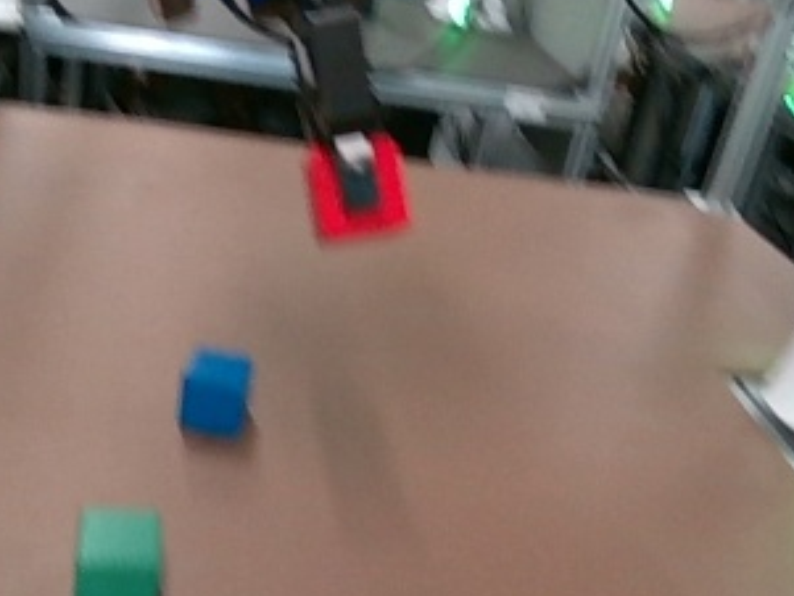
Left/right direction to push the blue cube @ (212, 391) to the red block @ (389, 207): right.
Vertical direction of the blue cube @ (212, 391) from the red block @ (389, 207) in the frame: down
